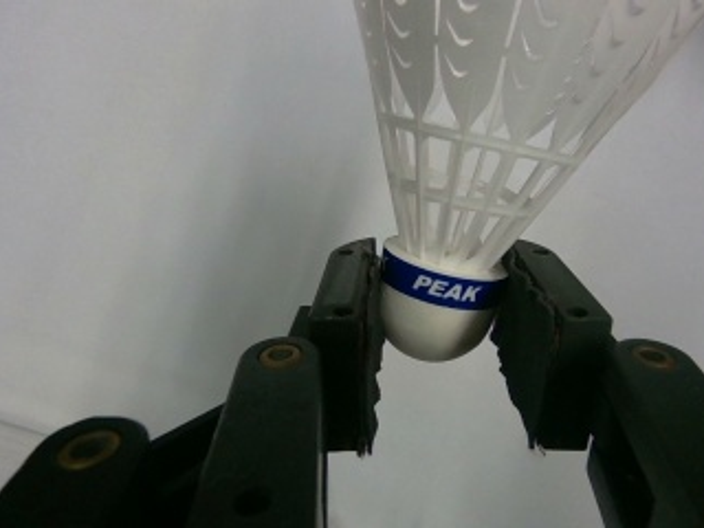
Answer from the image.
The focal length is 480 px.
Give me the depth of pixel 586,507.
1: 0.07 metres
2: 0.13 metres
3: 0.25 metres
3: 0.25 metres
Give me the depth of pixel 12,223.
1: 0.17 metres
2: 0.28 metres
2: 0.28 metres
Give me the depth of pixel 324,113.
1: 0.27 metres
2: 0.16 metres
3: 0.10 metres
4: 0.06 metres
1: 0.27 metres
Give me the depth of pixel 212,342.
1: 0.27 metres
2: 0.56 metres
1: 0.27 metres
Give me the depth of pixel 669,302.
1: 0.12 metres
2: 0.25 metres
2: 0.25 metres
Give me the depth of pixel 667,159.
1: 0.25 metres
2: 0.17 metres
1: 0.25 metres
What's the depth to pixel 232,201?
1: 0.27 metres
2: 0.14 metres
1: 0.27 metres
